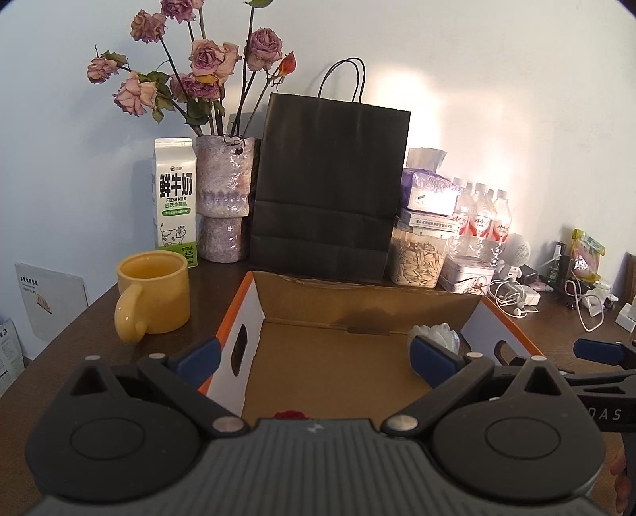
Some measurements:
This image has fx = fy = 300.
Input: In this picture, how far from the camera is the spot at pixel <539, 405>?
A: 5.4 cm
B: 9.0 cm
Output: A
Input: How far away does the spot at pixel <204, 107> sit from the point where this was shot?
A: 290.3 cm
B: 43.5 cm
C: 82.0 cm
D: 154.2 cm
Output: B
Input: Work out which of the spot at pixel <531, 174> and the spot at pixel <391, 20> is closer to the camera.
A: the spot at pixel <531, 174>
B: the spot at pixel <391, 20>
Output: B
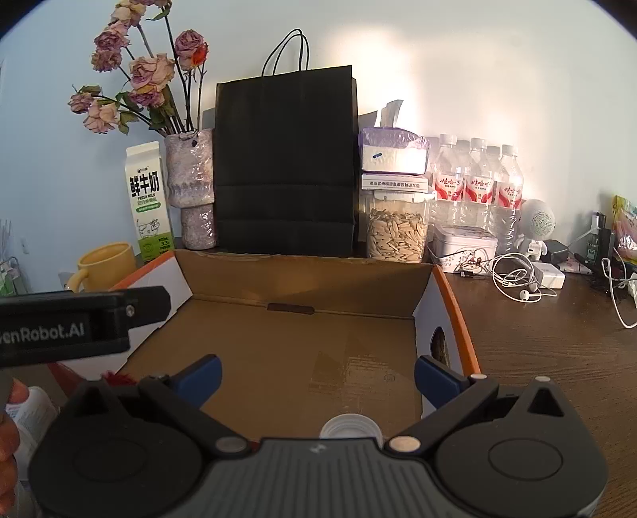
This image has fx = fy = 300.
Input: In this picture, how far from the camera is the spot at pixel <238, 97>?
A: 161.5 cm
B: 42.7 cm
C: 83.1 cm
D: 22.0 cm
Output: B
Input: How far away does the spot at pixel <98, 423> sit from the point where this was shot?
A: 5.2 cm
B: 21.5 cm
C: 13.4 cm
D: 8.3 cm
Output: A
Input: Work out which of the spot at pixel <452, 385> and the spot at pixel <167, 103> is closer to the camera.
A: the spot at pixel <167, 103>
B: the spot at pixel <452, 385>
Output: B
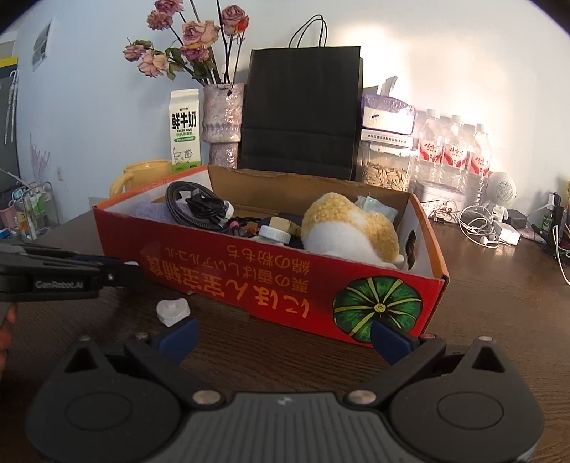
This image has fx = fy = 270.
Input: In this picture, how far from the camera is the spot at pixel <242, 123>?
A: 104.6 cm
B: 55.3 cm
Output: B
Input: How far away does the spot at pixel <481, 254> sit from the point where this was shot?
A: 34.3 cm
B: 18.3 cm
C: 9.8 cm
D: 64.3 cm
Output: A
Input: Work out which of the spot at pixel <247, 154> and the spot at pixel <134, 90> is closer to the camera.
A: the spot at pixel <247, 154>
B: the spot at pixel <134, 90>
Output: A
